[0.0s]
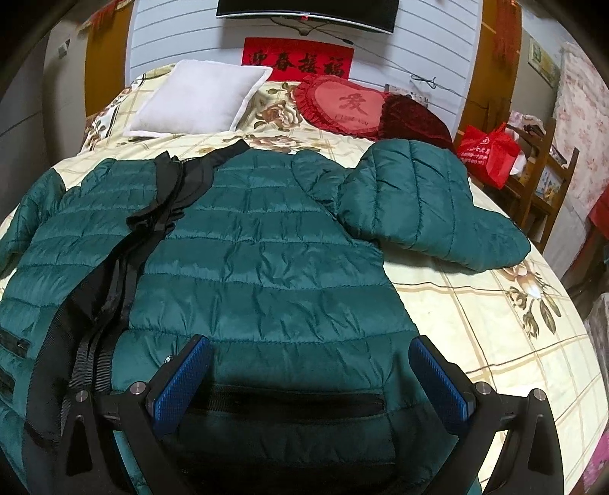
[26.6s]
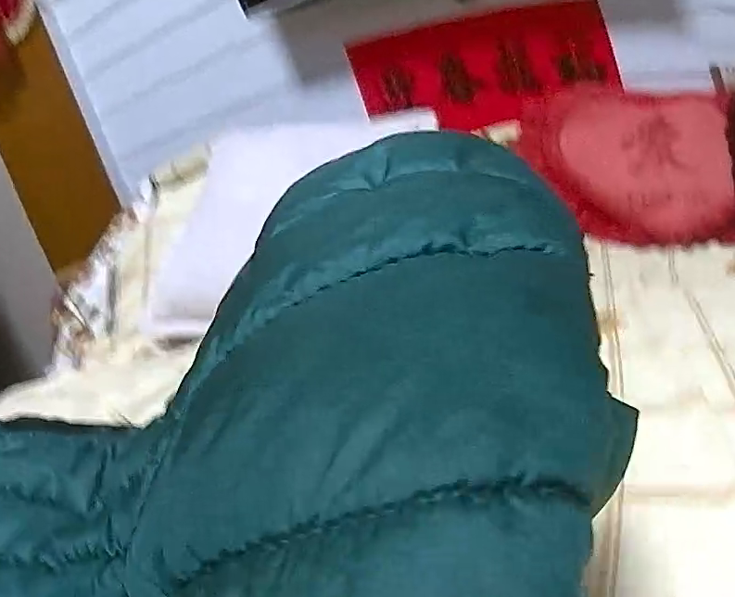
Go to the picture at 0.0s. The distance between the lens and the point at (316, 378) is 116 mm.
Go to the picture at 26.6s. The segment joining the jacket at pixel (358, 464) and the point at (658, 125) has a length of 959 mm.
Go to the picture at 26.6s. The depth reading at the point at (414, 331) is 89 mm.
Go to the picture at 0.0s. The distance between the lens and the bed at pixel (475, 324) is 192 mm.
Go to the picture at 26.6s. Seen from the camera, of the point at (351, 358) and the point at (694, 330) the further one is the point at (694, 330).
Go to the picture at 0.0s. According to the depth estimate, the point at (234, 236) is 204 mm from the camera.
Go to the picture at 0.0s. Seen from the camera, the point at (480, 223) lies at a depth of 281 mm.
